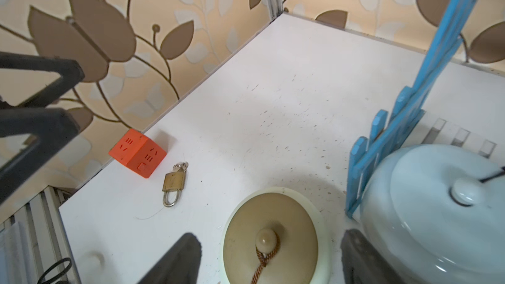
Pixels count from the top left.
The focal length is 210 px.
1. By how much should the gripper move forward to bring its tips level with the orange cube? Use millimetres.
252 mm.
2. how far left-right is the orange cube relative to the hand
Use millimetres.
Left by 237 mm.
